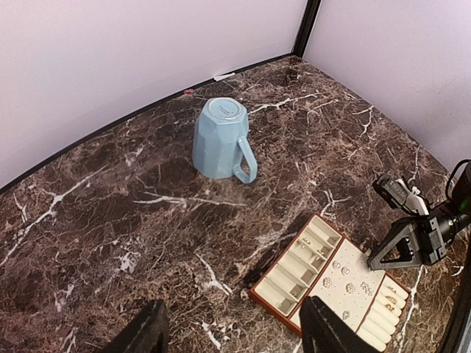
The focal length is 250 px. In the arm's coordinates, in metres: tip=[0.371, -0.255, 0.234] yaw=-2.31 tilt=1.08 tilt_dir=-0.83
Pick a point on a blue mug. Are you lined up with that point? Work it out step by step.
Blue mug: pixel (221, 145)
Going straight down, the gripper lands at: (206, 333)
Gap right in the picture ≈ 0.008 m
Gap up in the picture ≈ 0.230 m
Picture right, in the arm's axes = (cos(yaw), sin(yaw)) = (cos(-2.31), sin(-2.31)) = (-0.674, -0.739)
Picture up, in the arm's axes = (-sin(yaw), cos(yaw)) = (0.739, -0.674)
Move = gap right * picture right + gap up * picture up = 0.008 * (-0.674, -0.739) + 0.230 * (0.739, -0.674) = (0.165, -0.161) m
Target = tip + move = (0.371, -0.255) + (0.165, -0.161) = (0.536, -0.416) m
Length of the move = sqrt(0.165^2 + (-0.161)^2) = 0.231 m
Lined up (within 0.02 m)? 0.231 >= 0.02, so no
